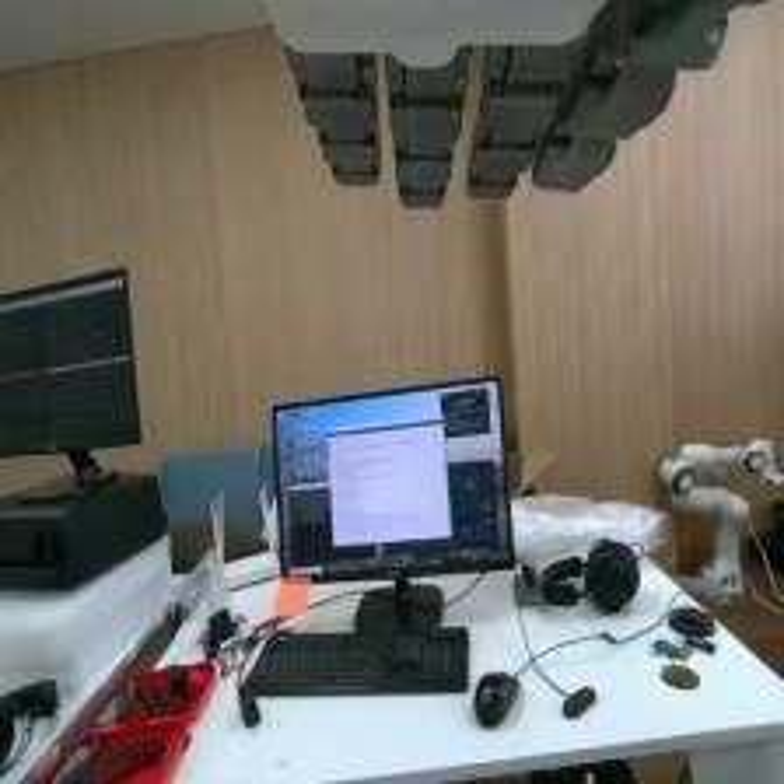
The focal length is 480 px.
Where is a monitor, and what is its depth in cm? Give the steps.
Location: (397, 484)
Edges: (281, 514), (504, 498)
Apparent size = sqrt((504 - 281)**2 + (514 - 498)**2) = 224 px
Real size ~ 51.0 cm
Distance = focal length * real size / apparent size = 480 * 51.0 / 224 = 109.3 cm
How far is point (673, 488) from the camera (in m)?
2.412
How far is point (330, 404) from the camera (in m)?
1.116
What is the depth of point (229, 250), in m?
2.667
